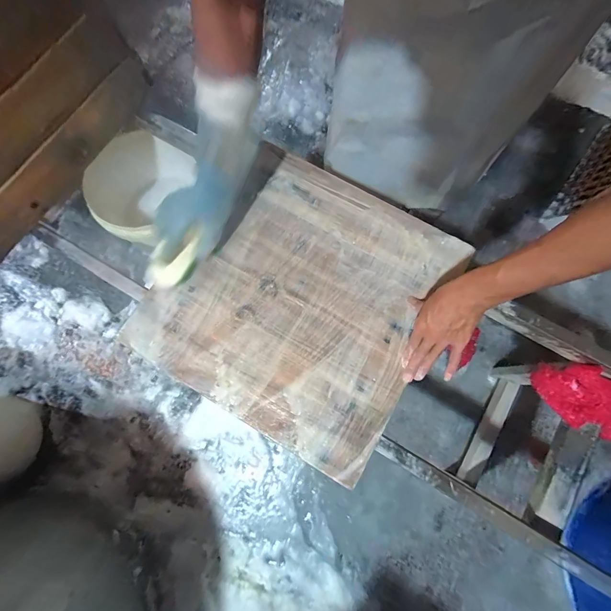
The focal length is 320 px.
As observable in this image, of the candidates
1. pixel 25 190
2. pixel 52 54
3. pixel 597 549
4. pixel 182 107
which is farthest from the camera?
pixel 182 107

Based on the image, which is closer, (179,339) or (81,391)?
(179,339)

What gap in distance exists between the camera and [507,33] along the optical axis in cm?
47.3

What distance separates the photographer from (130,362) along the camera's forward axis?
108.2cm

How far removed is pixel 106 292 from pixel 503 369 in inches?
54.30

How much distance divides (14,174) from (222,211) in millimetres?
427

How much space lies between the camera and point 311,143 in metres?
1.316

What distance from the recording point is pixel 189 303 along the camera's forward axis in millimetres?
623

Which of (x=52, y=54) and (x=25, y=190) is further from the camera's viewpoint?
(x=25, y=190)

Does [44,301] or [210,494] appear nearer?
[210,494]

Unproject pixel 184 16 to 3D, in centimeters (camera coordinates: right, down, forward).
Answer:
(-56.4, -134.0, 148.2)

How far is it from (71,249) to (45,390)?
614 mm

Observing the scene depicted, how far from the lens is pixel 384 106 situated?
67.3 centimetres

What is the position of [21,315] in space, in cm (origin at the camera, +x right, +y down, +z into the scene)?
(-101.5, 3.7, 114.0)

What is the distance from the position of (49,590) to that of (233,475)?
0.460m

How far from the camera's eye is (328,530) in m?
0.968

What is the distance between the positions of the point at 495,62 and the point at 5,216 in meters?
0.942

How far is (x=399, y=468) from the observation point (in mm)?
1020

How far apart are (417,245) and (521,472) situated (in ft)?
2.865

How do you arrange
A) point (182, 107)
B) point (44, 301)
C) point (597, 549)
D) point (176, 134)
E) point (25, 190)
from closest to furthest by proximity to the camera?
1. point (25, 190)
2. point (176, 134)
3. point (597, 549)
4. point (44, 301)
5. point (182, 107)

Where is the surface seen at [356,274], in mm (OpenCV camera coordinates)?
(103, -63, 639)

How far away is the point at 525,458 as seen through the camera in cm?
103.8

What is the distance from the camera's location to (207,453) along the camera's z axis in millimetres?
1013
